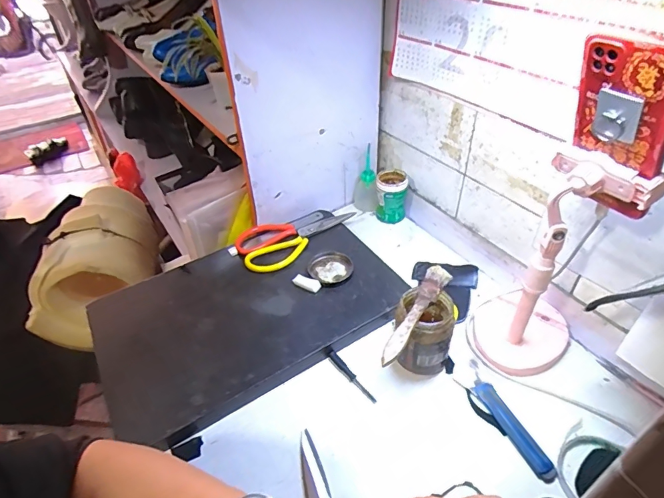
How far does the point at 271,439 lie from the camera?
0.486 meters

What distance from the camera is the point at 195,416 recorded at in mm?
481

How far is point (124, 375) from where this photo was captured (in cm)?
52.9

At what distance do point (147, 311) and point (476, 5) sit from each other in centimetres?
59.6

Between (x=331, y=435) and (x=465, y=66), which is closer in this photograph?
(x=331, y=435)

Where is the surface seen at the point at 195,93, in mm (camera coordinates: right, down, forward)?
(-295, -335, 918)

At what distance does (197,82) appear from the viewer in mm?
913

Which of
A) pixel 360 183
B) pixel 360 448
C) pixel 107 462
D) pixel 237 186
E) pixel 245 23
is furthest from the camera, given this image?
pixel 360 183

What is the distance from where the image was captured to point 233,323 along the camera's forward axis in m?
0.577

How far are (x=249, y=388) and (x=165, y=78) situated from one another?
2.272ft

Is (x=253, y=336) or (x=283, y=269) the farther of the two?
(x=283, y=269)

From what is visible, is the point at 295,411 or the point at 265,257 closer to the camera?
the point at 295,411

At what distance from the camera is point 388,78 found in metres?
0.703

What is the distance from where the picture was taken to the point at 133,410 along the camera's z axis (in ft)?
1.602

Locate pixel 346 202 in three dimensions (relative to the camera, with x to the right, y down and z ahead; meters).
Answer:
(0.027, -0.089, 0.815)

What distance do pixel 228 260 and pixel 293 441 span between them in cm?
31.7

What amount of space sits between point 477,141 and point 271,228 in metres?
0.353

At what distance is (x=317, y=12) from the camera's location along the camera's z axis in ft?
1.976

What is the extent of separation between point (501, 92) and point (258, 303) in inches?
17.03

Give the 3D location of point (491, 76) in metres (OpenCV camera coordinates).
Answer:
(0.206, -0.223, 0.550)

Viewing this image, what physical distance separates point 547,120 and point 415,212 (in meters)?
0.267

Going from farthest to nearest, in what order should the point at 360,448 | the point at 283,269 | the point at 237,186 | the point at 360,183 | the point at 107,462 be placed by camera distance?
1. the point at 360,183
2. the point at 237,186
3. the point at 283,269
4. the point at 360,448
5. the point at 107,462

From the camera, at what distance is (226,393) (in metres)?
0.497
